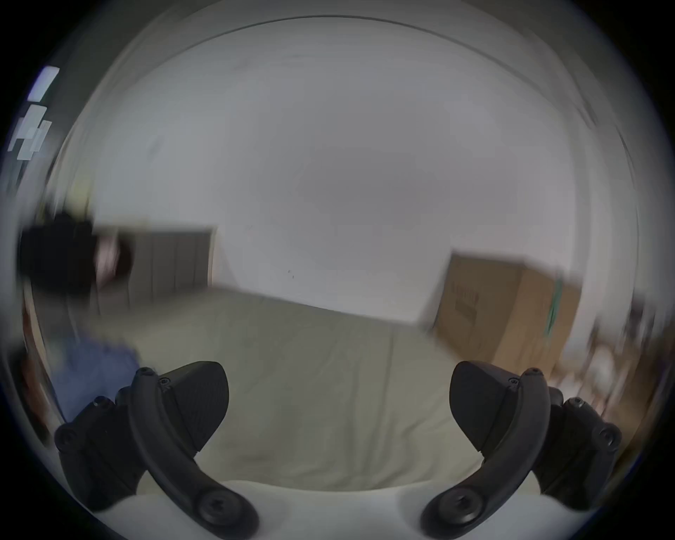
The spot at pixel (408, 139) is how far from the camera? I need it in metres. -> approx. 0.983 m
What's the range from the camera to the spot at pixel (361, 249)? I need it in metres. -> approx. 1.109 m
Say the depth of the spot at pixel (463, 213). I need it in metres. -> approx. 1.016 m
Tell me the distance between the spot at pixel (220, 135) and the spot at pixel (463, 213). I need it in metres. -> approx. 1.729 m
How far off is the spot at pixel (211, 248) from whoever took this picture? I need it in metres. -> approx. 1.168 m
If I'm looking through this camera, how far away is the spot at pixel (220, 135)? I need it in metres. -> approx. 1.076 m
